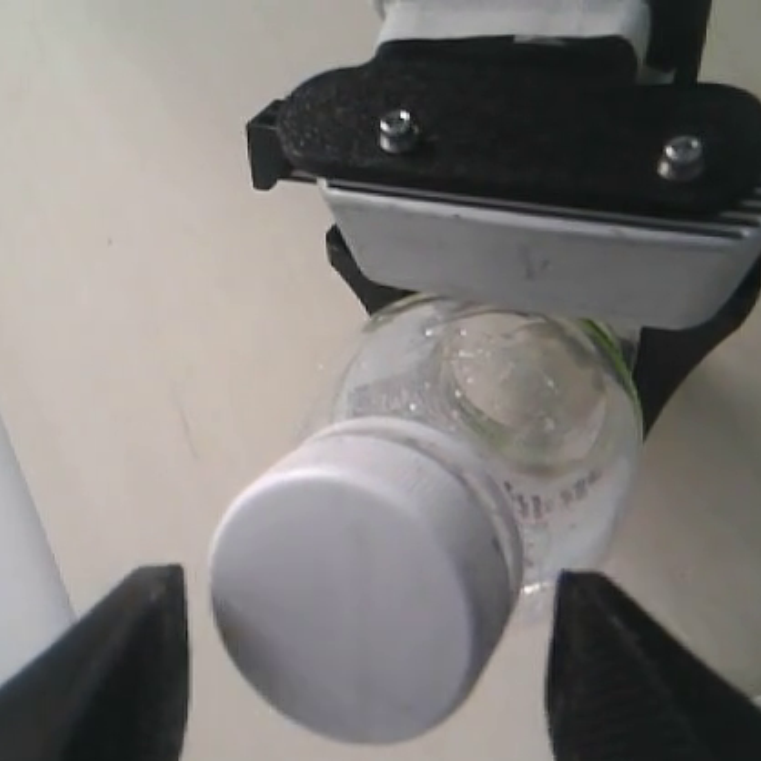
A gripper closing on the white bottle cap seen at (365, 568) needs an opening of about 4.2 cm.
Along the camera's viewing axis, the white bottle cap seen at (365, 568) is 11.5 cm out.
